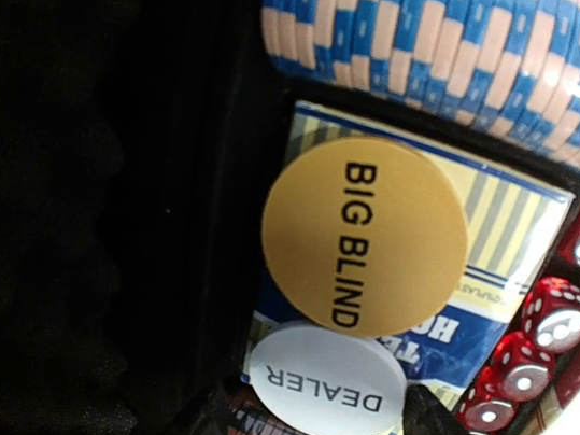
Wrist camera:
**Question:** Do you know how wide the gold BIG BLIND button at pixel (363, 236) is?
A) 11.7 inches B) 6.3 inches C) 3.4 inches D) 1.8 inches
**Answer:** D) 1.8 inches

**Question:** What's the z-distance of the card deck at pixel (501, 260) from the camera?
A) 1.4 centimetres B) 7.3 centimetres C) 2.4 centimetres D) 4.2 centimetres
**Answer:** B) 7.3 centimetres

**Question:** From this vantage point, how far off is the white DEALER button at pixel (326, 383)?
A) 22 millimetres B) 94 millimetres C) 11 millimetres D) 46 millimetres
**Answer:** B) 94 millimetres

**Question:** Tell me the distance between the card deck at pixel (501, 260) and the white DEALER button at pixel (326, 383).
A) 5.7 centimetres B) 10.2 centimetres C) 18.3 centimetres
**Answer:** A) 5.7 centimetres

